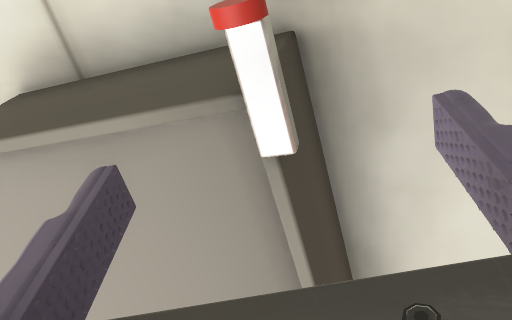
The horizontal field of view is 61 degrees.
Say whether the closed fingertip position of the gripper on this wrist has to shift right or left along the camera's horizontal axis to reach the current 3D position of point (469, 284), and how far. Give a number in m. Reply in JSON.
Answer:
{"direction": "right", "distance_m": 0.023}

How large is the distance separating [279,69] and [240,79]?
0.60 inches

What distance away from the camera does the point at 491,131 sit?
11.1 centimetres

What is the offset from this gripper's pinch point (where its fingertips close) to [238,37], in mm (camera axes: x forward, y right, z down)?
(2, -12, -42)

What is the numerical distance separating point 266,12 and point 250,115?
40mm

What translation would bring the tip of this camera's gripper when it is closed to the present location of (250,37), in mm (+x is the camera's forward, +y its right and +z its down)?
(1, -8, -42)

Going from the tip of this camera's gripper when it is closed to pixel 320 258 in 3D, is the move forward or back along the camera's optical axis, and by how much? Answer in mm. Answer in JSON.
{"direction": "forward", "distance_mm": 93}

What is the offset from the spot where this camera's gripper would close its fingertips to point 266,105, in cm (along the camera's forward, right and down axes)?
(1.3, -0.2, -1.9)

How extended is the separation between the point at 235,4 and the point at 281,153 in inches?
2.43

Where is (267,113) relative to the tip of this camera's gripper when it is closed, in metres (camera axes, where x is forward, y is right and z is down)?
(0.014, -0.001, -0.016)

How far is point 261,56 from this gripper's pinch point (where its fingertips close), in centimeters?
3.6

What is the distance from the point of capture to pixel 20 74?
323 millimetres

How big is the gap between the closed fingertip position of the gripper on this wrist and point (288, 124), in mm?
21

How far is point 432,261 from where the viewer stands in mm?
324

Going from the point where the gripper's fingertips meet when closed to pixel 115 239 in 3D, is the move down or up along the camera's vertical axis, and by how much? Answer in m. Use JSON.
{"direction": "down", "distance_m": 0.028}

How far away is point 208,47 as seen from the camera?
0.912 ft

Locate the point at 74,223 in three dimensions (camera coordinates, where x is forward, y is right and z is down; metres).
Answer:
(0.126, -0.053, 0.019)

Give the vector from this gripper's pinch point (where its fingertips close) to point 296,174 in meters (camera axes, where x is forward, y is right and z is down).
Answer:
(0.065, 0.015, 0.009)

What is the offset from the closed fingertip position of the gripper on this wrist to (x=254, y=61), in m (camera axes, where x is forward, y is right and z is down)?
(0.005, -0.006, -0.034)

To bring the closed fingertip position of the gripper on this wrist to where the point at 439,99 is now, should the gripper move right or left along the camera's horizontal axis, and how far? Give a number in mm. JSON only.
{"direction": "right", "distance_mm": 52}
